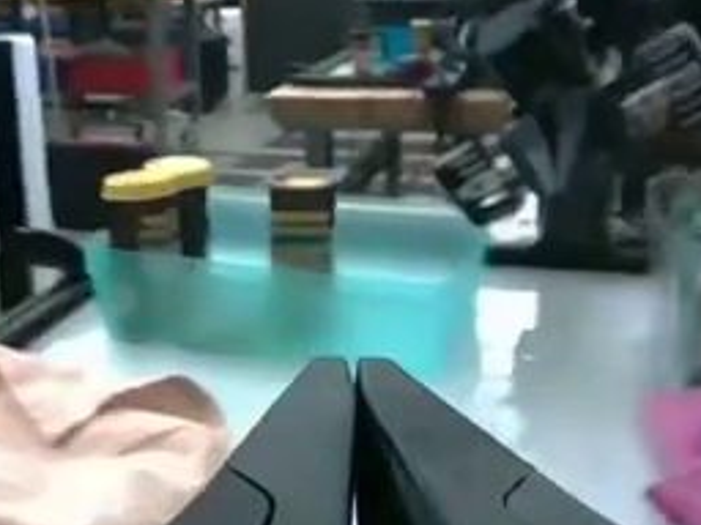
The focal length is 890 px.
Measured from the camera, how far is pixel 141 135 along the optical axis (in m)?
4.020

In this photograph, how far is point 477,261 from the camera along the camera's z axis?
625mm

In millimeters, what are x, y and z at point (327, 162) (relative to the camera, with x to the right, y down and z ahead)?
(-54, -213, 1890)

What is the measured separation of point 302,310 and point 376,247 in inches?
7.60

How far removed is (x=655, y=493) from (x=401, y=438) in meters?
0.356

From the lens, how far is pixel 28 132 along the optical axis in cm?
261.8

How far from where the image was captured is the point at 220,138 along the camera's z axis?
5222 mm

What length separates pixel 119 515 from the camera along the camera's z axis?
353 mm

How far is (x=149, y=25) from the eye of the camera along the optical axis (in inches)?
188.23

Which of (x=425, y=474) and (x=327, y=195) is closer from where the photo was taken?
(x=425, y=474)

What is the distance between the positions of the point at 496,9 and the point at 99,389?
1.175 ft

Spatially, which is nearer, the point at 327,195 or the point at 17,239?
the point at 327,195

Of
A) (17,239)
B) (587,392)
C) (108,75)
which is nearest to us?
(587,392)

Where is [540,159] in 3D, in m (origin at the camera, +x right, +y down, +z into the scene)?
(0.118, -0.065, 0.569)

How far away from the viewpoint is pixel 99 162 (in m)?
3.773

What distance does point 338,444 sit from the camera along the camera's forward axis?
0.261 ft

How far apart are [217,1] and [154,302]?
4744mm

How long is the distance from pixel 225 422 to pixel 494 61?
286mm

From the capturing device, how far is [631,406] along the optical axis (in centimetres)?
53.1

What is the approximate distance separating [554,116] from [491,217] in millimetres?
93

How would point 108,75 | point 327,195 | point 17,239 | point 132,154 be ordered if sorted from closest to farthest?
point 327,195
point 17,239
point 132,154
point 108,75

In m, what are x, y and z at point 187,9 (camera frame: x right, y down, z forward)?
(-0.936, -1.447, 4.981)

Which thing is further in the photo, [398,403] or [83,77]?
[83,77]
